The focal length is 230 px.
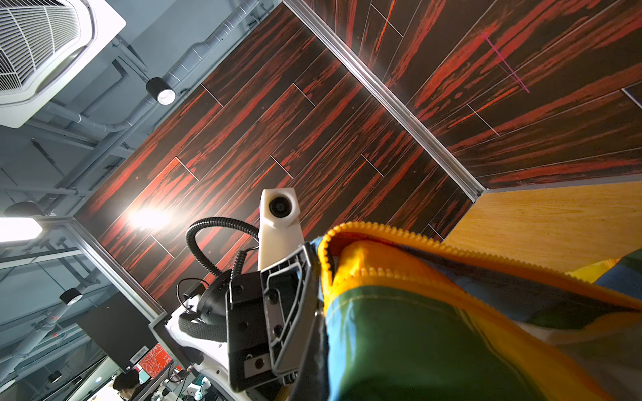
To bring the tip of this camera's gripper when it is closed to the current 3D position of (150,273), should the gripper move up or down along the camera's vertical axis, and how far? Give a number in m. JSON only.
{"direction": "down", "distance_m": 0.185}

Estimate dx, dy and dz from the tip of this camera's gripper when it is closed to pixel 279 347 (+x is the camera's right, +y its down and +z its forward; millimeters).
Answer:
(-30, 42, 53)

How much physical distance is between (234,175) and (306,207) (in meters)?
0.268

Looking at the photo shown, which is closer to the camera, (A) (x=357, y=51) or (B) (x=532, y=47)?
(B) (x=532, y=47)

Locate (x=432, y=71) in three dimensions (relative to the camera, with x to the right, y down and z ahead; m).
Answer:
(0.271, -0.304, 0.572)

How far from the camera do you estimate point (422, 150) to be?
32.12 inches

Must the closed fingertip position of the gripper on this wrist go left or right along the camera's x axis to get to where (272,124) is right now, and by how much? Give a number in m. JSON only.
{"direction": "left", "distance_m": 0.188}

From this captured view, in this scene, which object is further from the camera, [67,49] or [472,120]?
[67,49]

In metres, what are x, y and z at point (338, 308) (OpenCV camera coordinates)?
(0.004, 0.038, 0.082)

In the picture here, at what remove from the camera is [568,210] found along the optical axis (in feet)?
1.466

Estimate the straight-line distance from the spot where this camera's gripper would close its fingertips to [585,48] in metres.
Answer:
0.523

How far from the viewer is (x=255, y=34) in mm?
799

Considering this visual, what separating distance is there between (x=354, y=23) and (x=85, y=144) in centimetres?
266.7

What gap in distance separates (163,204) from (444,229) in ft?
3.227

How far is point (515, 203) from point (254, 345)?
0.692 meters

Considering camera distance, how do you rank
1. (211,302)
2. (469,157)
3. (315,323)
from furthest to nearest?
(469,157) → (211,302) → (315,323)

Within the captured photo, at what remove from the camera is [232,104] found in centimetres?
78.0

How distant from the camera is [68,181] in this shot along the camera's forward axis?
2.098 metres

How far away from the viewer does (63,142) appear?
1878 mm

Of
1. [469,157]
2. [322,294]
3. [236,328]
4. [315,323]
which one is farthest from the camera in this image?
[469,157]

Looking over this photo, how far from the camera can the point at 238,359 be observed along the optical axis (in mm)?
153

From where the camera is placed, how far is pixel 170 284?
29.29 inches

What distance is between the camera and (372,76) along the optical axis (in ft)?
2.550

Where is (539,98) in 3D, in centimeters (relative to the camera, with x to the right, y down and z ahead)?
(41.0, -18.1, 43.1)

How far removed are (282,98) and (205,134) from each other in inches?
11.38

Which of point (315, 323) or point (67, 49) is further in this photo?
point (67, 49)

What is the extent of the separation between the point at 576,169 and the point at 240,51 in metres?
0.997
